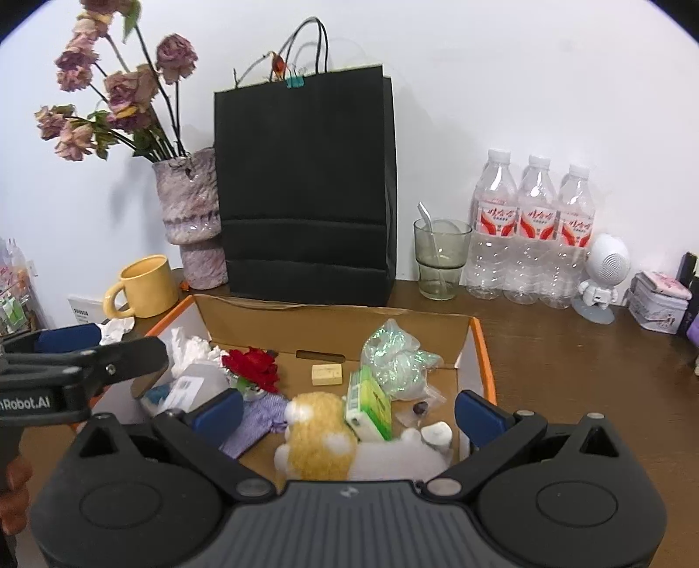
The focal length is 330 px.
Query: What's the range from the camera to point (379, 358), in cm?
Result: about 29.4cm
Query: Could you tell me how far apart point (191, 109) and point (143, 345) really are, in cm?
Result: about 55.4cm
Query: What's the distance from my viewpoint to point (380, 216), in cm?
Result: about 38.5cm
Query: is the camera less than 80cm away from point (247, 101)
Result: yep
